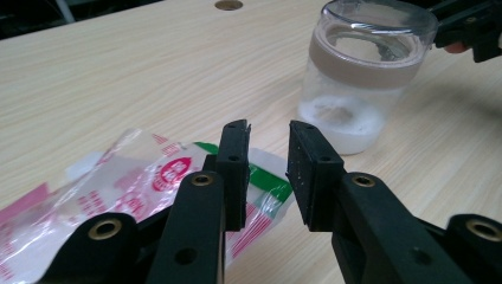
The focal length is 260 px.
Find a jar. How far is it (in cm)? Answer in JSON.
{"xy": [362, 89], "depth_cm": 18.0}
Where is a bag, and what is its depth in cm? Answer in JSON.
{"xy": [120, 182], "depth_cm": 16.1}
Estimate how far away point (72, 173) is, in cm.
20.6
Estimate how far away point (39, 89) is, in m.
0.286
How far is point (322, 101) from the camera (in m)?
0.206
